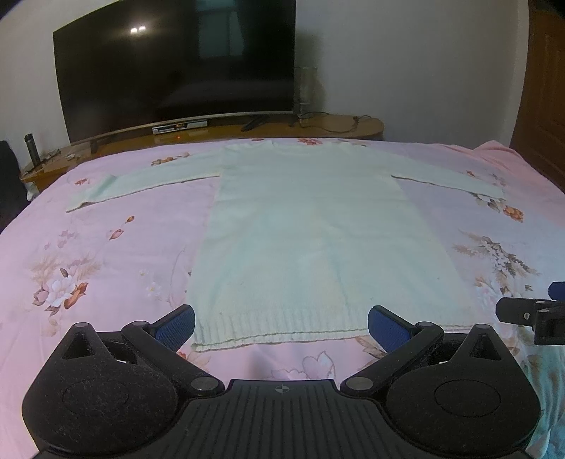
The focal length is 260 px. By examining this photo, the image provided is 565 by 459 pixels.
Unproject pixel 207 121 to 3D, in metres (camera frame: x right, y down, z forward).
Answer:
(-0.347, -0.552, 1.101)

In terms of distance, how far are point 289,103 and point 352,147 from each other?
21.83 inches

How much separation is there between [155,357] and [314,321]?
0.21m

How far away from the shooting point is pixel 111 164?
615 mm

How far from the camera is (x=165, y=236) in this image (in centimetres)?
37.4

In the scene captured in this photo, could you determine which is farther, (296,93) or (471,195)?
(296,93)

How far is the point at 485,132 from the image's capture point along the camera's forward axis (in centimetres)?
132.8

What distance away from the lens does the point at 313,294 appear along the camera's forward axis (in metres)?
0.29

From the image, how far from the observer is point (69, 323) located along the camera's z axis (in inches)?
9.29

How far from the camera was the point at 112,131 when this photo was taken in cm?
104.3

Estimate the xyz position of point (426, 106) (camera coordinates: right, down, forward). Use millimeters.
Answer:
(857, -802, 1255)

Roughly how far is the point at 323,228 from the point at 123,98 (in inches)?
46.52

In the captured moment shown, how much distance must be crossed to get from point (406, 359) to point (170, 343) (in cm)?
9.6

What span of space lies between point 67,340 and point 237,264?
261 millimetres

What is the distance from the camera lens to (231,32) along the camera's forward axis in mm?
829

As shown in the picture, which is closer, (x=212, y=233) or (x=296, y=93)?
(x=212, y=233)

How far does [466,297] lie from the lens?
28.2 centimetres

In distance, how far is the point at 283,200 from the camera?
449mm

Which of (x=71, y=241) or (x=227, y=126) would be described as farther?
(x=227, y=126)

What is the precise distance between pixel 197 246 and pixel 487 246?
0.48 metres

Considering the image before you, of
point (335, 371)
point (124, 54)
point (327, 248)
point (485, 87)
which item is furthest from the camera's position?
point (485, 87)

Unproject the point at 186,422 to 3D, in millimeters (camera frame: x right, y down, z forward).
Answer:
(-21, 39, 45)

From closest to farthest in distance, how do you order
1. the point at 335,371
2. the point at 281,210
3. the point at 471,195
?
the point at 335,371, the point at 281,210, the point at 471,195
